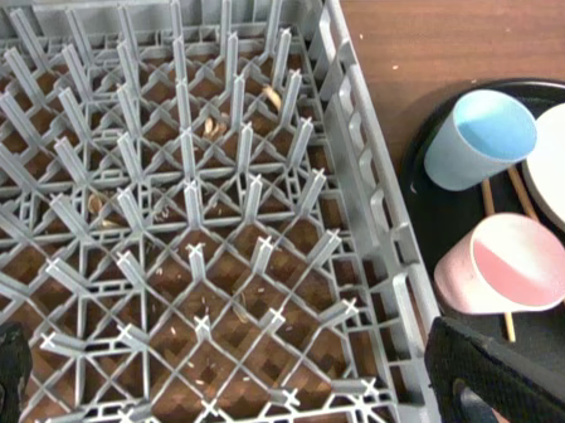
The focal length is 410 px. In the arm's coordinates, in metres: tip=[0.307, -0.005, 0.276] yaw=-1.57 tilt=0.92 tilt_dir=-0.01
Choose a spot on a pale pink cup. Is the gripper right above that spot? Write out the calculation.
Pale pink cup: at (502, 273)
Going straight down, the gripper lands at: (223, 384)
Error right in the image ~ 0.234 m
Error up in the image ~ 0.086 m
Image right, in the arm's axes = (cos(yaw), sin(yaw)) = (cos(-1.57), sin(-1.57)) = (0.001, -1.000)
Image up, in the arm's axes = (-sin(yaw), cos(yaw)) = (1.000, 0.001)
Move = error right * image right + error up * image up = 0.234 * (0.001, -1.000) + 0.086 * (1.000, 0.001) = (0.086, -0.234) m
Goal = tip + move = (0.307, -0.005) + (0.086, -0.234) = (0.393, -0.239) m
Length of the move = sqrt(0.086**2 + (-0.234)**2) = 0.249 m
Lined up (within 0.02 m)? 0.249 >= 0.02, so no
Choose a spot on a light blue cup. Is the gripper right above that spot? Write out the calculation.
Light blue cup: at (486, 139)
Going straight down, the gripper lands at: (223, 384)
Error right in the image ~ 0.250 m
Error up in the image ~ 0.217 m
Image right, in the arm's axes = (cos(yaw), sin(yaw)) = (cos(-1.57), sin(-1.57)) = (0.001, -1.000)
Image up, in the arm's axes = (-sin(yaw), cos(yaw)) = (1.000, 0.001)
Move = error right * image right + error up * image up = 0.250 * (0.001, -1.000) + 0.217 * (1.000, 0.001) = (0.217, -0.250) m
Goal = tip + move = (0.307, -0.005) + (0.217, -0.250) = (0.524, -0.255) m
Length of the move = sqrt(0.217**2 + (-0.250)**2) = 0.331 m
Lined up (within 0.02 m)? 0.331 >= 0.02, so no
